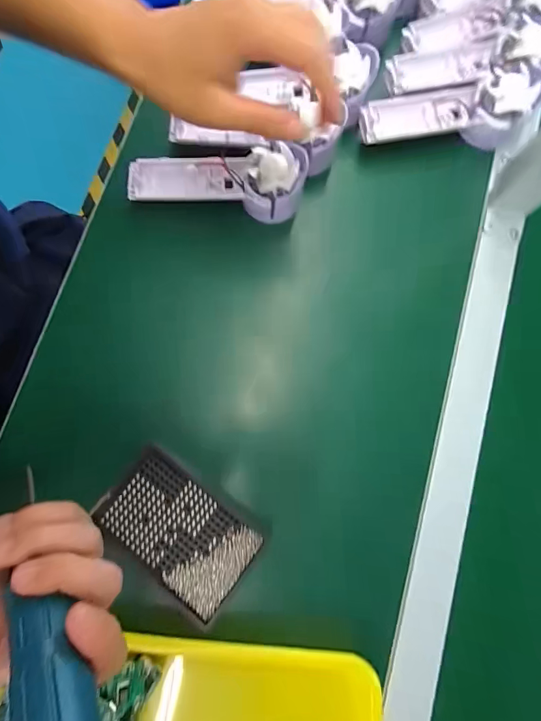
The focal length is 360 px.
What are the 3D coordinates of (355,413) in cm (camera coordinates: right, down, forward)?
(12.2, 7.9, 53.7)

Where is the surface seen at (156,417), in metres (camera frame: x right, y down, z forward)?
(-0.173, 0.085, 0.531)

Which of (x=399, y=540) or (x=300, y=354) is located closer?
(x=399, y=540)

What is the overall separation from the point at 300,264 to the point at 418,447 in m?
0.304

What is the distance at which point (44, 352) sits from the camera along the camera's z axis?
489 millimetres

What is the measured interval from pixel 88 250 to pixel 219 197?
0.229 metres

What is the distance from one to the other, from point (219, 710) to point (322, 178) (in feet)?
2.305

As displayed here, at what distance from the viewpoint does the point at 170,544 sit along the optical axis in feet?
1.008

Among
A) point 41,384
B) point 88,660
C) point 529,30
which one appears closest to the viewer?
point 88,660

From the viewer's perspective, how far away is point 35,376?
484mm

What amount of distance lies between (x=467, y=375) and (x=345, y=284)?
203 millimetres

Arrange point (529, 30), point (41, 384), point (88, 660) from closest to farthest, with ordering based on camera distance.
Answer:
point (88, 660) < point (529, 30) < point (41, 384)

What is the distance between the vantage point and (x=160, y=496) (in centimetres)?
31.5

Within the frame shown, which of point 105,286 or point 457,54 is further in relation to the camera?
point 105,286

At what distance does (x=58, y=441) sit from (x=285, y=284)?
1.286 feet

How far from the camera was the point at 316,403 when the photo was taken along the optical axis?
0.551 metres

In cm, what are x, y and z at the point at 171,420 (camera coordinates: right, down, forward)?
(-15.1, 9.0, 53.5)

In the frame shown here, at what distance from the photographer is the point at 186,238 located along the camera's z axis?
0.506m

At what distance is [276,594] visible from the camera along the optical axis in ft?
1.249

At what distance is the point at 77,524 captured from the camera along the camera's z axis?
0.674 ft

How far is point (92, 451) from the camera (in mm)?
491

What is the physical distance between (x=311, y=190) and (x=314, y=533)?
0.409m

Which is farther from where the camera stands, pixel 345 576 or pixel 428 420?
pixel 428 420
